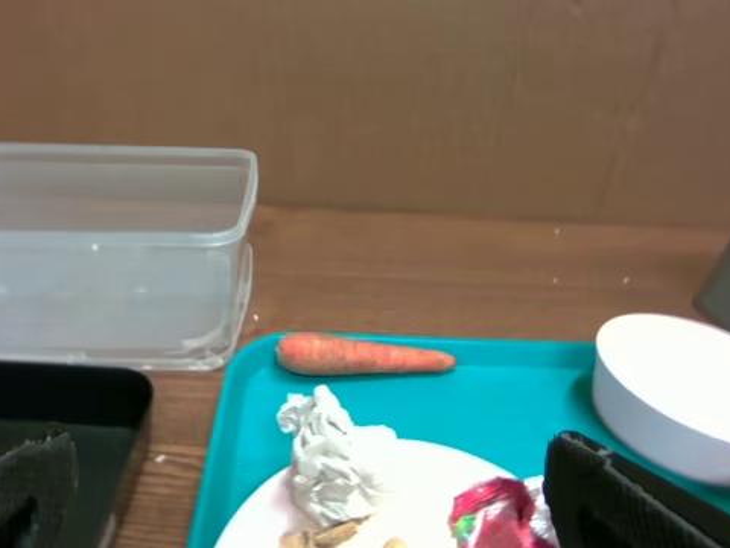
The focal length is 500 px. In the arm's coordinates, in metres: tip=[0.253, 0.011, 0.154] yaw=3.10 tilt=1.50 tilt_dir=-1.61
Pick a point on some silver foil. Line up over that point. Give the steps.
Silver foil: at (326, 448)
Spot straight below the gripper: below the image
Error right in the image ≈ 0.013 m
Error up in the image ≈ 0.098 m
Image right, in the arm's axes = (cos(yaw), sin(yaw)) = (cos(3.10), sin(3.10)) = (-0.999, 0.042)
Image up, in the arm's axes = (-sin(yaw), cos(yaw)) = (-0.042, -0.999)
Move = error right × image right + error up × image up = 0.013 × (-0.999, 0.042) + 0.098 × (-0.042, -0.999) = (-0.017, -0.097) m
Goal = tip + move = (0.253, 0.011) + (-0.017, -0.097) = (0.236, -0.086) m
Distance to move = √((-0.017)² + (-0.097)²) = 0.098 m
Lined up before the move (within 0.02 m)? 0.098 ≥ 0.02, so no
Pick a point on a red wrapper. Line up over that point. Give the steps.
Red wrapper: at (501, 510)
Spot straight below the gripper: below the image
Error right in the image ≈ 0.098 m
Error up in the image ≈ 0.082 m
Image right, in the arm's axes = (cos(yaw), sin(yaw)) = (cos(3.10), sin(3.10)) = (-0.999, 0.042)
Image up, in the arm's axes = (-sin(yaw), cos(yaw)) = (-0.042, -0.999)
Move = error right × image right + error up × image up = 0.098 × (-0.999, 0.042) + 0.082 × (-0.042, -0.999) = (-0.101, -0.078) m
Goal = tip + move = (0.253, 0.011) + (-0.101, -0.078) = (0.152, -0.067) m
Distance to move = √((-0.101)² + (-0.078)²) = 0.128 m
Lined up before the move (within 0.02 m)? 0.128 ≥ 0.02, so no
